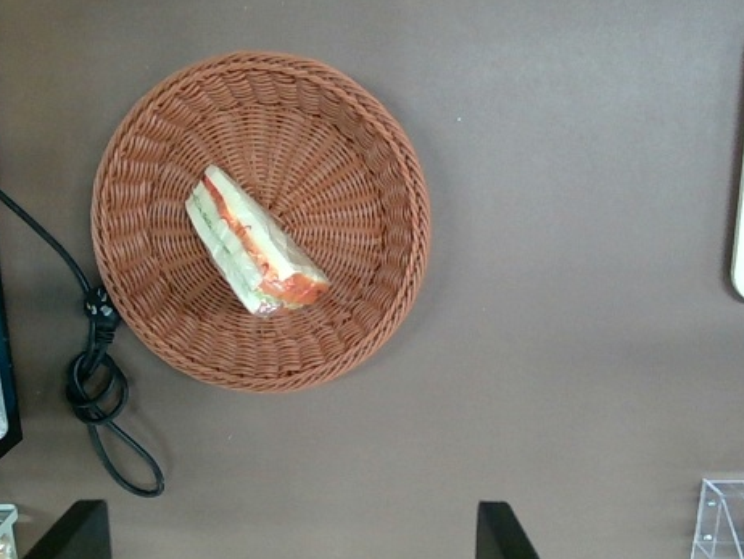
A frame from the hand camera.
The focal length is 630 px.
Prompt: What distance is the sandwich at <250, 244> from the camera at?
Response: 49.5cm.

Prompt: What distance is the basket at <356, 124> from the camera at?
Response: 53.3cm.

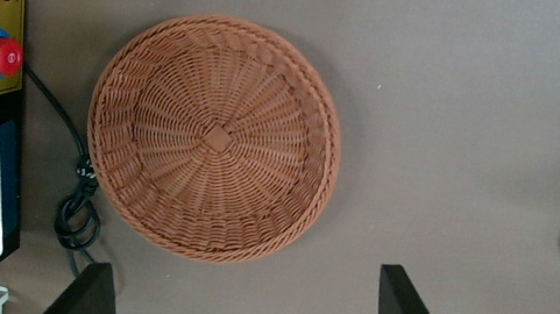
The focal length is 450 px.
Prompt: What distance is the basket at <214, 136> from the camera at?
Response: 55.2cm.

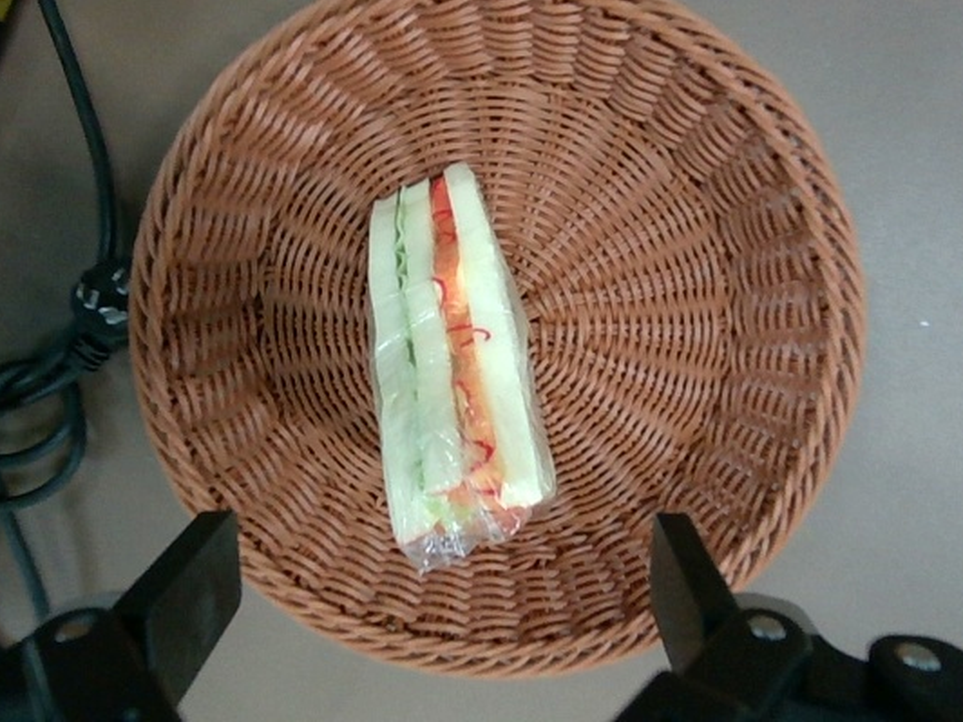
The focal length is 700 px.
Prompt: What distance is the sandwich at <453, 368> from the camera at?
Response: 23.7cm.

